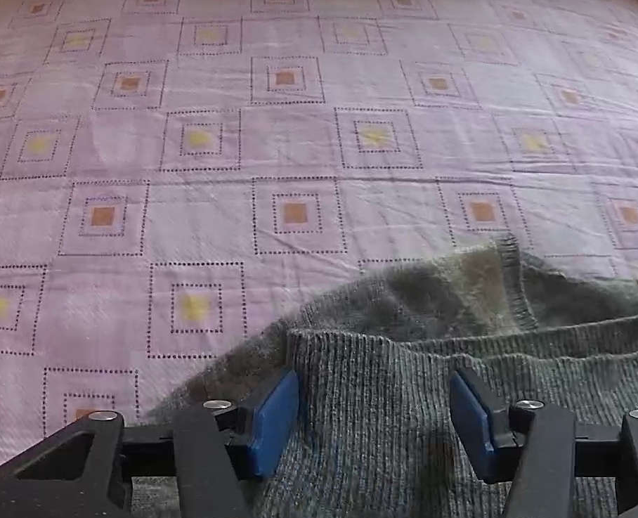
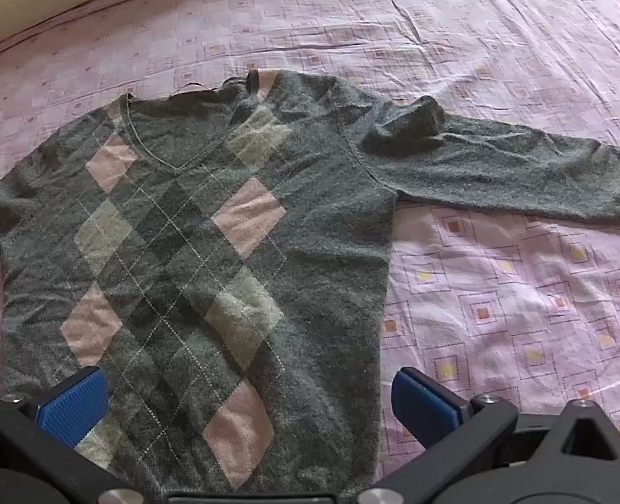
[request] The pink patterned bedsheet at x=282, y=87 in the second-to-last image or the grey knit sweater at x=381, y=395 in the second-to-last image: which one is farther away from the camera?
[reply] The pink patterned bedsheet.
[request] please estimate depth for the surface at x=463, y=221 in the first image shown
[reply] 219 millimeters or so.
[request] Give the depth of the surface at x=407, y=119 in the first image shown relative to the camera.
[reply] 248 millimeters.
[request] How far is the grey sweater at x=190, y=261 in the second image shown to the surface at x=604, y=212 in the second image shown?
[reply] That's roughly 419 millimeters.
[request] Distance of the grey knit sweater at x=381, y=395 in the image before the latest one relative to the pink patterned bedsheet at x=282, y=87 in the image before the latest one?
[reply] About 167 millimeters.
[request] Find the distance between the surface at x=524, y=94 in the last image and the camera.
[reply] Its depth is about 473 millimeters.
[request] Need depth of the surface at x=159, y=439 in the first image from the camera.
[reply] Roughly 95 millimeters.
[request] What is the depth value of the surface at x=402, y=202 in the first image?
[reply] I'd estimate 222 millimeters.
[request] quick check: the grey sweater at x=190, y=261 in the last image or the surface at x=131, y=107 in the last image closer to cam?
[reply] Looks like the grey sweater at x=190, y=261 in the last image.
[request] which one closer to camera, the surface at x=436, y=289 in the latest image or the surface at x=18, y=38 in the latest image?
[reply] Looks like the surface at x=436, y=289 in the latest image.
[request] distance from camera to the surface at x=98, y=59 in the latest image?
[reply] Around 571 millimeters.
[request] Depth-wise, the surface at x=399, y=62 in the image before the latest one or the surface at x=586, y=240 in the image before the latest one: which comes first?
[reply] The surface at x=586, y=240 in the image before the latest one, it seems.
